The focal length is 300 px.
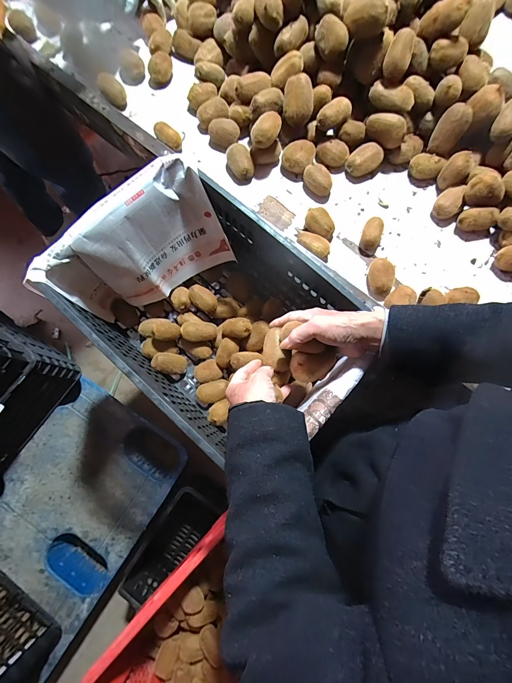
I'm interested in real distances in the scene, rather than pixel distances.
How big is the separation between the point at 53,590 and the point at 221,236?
51.10 inches

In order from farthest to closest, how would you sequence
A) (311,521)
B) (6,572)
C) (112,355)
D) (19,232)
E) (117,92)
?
(19,232)
(6,572)
(117,92)
(112,355)
(311,521)

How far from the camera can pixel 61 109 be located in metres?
0.827

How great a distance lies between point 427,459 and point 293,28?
77.8cm

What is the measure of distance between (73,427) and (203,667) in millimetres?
844

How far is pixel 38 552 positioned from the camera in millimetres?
1064

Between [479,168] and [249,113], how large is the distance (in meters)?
0.463

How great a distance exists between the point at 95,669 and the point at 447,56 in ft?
4.583

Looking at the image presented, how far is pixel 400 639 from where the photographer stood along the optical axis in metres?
0.135

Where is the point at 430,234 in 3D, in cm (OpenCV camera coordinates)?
(35.0, -21.4, 60.9)

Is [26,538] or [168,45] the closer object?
[168,45]

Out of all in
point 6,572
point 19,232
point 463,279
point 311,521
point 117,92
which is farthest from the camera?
point 19,232

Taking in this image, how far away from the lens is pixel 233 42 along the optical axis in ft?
2.092

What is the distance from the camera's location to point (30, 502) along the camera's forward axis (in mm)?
1108

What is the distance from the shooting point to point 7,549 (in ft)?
3.533

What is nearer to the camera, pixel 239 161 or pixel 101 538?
pixel 239 161

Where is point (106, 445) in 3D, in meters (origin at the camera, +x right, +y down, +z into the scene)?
(-0.557, 0.388, 1.132)

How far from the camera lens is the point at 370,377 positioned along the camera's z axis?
559mm

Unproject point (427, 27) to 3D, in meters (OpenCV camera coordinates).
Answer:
(0.309, -0.566, 0.548)

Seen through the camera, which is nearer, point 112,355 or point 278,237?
point 112,355

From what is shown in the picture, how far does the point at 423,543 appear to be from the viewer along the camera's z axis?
173 millimetres

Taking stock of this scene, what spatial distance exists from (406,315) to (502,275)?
0.359 m

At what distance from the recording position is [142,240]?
582mm
